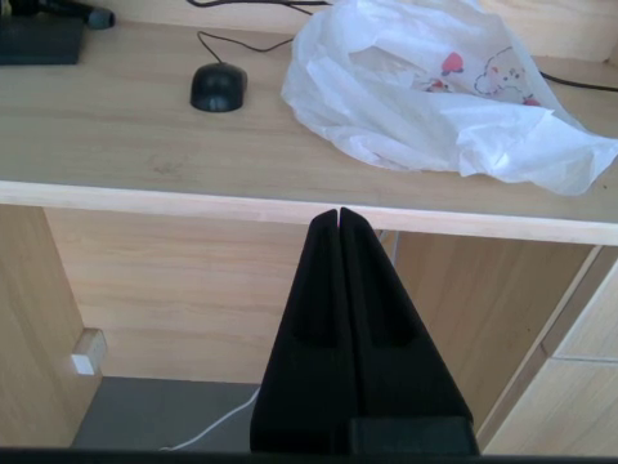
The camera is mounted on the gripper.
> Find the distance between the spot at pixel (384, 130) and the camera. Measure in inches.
12.4 in.
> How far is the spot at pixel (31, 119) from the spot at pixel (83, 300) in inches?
30.3 in.
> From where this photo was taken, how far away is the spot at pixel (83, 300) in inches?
39.9 in.
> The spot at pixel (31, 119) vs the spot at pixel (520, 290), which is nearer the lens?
The spot at pixel (31, 119).
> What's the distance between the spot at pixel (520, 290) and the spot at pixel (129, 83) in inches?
18.0 in.
